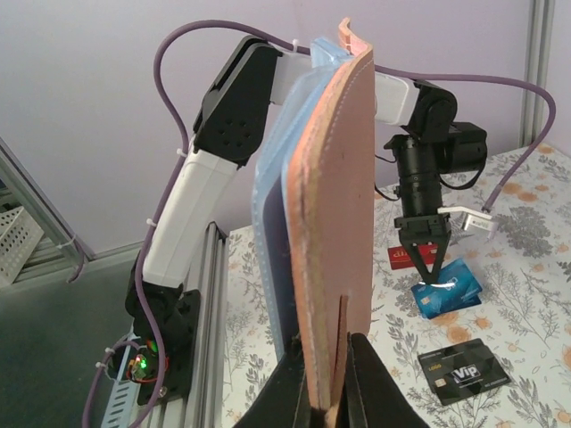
<question>Tell me the actual length of the black card seen at (463, 370). No need to be exact.</question>
<answer>9 cm</answer>
<question>Distance of the black card seen at (463, 370) from the lens? No need to be exact.</question>
<answer>46 cm</answer>
<question>For a 10 cm opening, is the black card seen at (463, 370) narrow enough? (Y/N)</question>
<answer>Y</answer>
